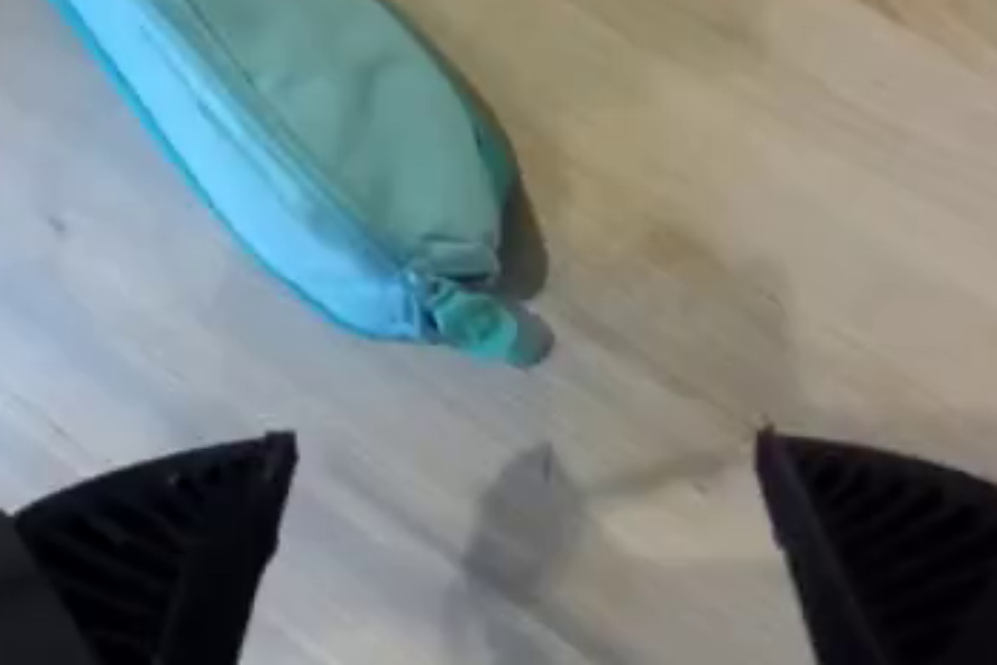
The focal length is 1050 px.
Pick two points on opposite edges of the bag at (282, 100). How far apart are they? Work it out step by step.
True size ≈ 8.2 cm
Edges: (191, 183), (388, 5)
Size in the image = sqrt((388 - 191)^2 + (183 - 5)^2) = 266 px
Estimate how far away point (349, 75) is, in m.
0.296
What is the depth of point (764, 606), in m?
0.335
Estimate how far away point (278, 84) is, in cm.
28.1
